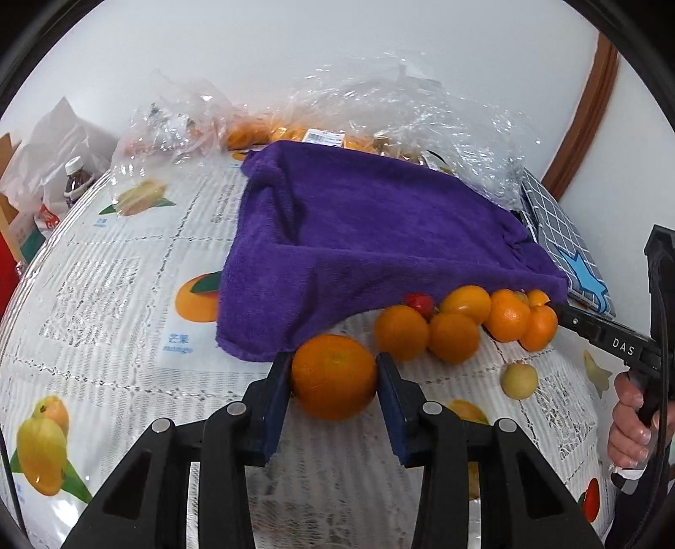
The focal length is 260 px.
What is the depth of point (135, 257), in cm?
15.2
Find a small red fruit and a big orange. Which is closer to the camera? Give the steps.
Small red fruit: at (420, 302), depth ≈ 15.9 cm
Big orange: at (333, 372), depth ≈ 10.1 cm
Depths: 10.1 < 15.9
Closer: big orange
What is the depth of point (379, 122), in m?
0.359
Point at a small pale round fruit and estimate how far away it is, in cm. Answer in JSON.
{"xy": [519, 378], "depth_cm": 13.6}
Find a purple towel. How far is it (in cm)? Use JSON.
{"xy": [338, 231], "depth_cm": 21.3}
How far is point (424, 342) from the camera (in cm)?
13.7
